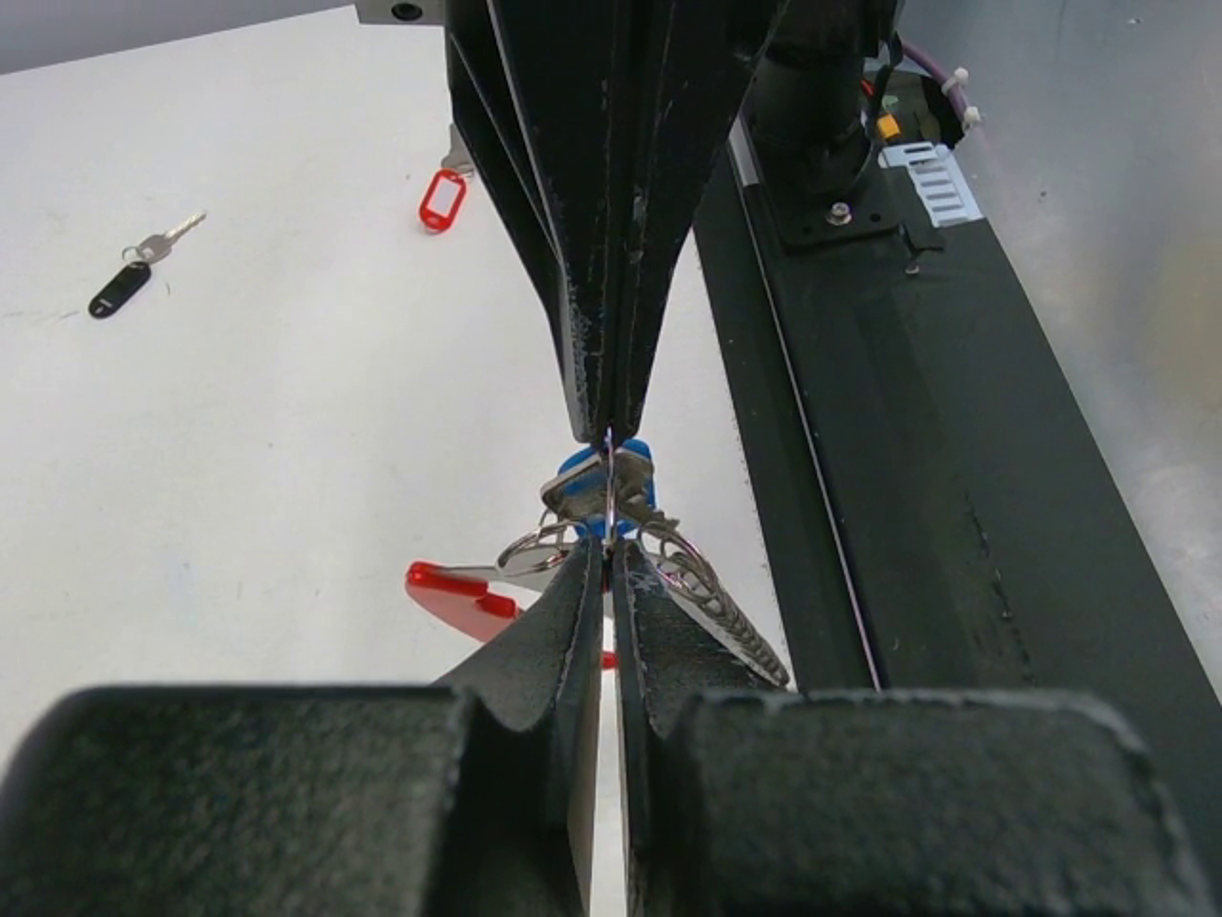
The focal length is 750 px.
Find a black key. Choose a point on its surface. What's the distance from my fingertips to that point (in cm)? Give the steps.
Where the fingertips would meet: pixel (606, 556), depth ≈ 14.9 cm
Black key: pixel (125, 285), depth ≈ 49.0 cm
Forward = object depth − fingertip depth = 49.0 − 14.9 = 34.1 cm
Right of the fingertips ≈ -32.2 cm
Down from the fingertips ≈ -13.9 cm
Straight-line distance = √(forward² + right² + down²) = √(34.1² + (-32.2)² + (-13.9)²) = 48.9 cm
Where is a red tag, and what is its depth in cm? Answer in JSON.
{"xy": [447, 190], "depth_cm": 49.0}
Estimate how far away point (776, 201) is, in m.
0.45
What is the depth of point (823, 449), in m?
0.37
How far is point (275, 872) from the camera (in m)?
0.03
